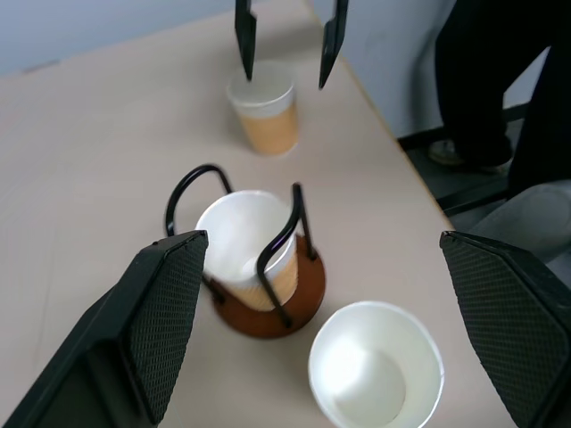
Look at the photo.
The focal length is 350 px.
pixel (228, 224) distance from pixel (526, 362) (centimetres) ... 21
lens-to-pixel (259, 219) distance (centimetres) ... 26
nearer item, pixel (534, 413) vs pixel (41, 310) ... pixel (534, 413)
